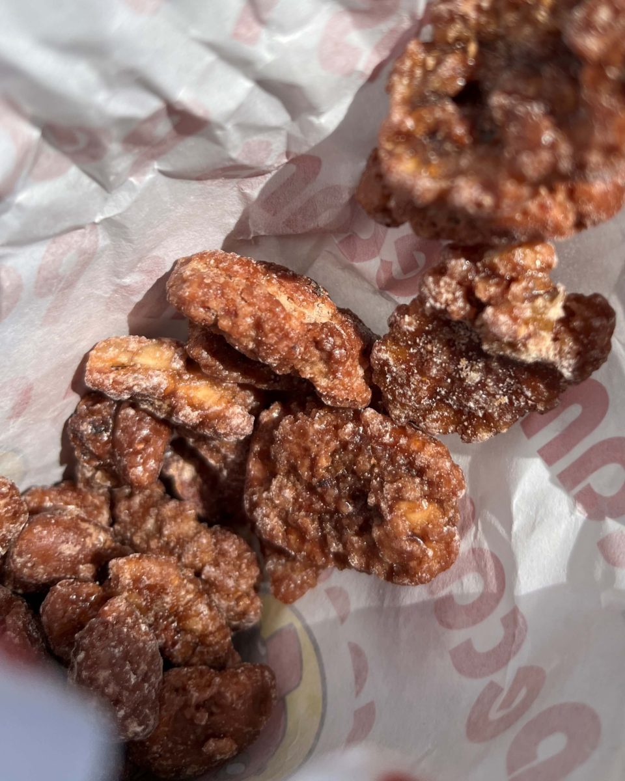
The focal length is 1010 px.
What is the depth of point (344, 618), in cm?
14.9
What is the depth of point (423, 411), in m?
0.134
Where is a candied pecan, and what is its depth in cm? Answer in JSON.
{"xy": [355, 493], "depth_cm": 13.9}
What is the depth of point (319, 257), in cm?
14.8
